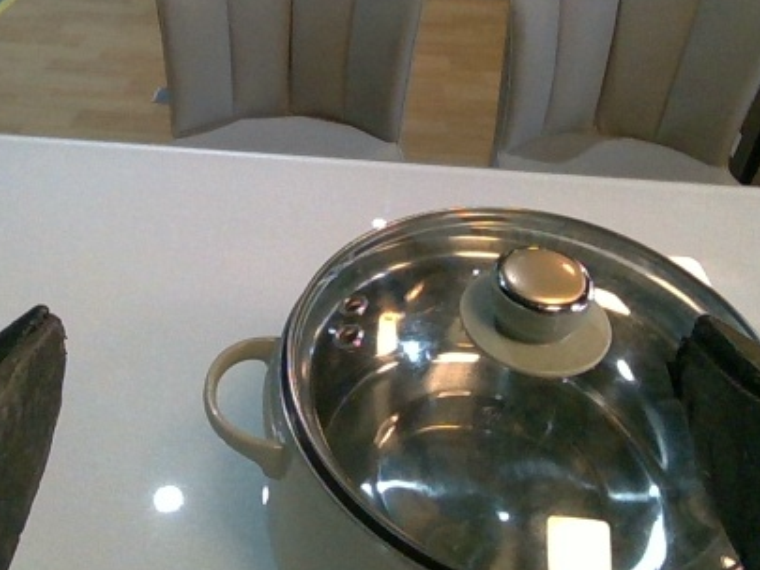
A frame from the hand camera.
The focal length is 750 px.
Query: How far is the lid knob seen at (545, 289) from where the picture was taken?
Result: 325 mm.
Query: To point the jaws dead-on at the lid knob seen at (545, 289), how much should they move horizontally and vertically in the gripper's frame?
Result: 98 mm to the right and 135 mm down.
